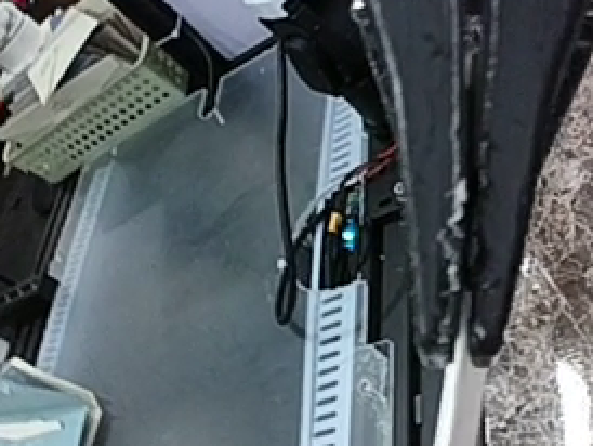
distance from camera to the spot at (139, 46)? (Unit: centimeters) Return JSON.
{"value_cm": 82.4}

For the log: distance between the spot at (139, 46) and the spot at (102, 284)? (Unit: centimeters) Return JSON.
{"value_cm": 27.8}

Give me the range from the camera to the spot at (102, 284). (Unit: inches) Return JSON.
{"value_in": 29.0}

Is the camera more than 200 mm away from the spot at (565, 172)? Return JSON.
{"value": true}

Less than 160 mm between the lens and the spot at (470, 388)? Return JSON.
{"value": true}

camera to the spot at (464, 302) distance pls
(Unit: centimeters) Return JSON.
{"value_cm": 8.4}

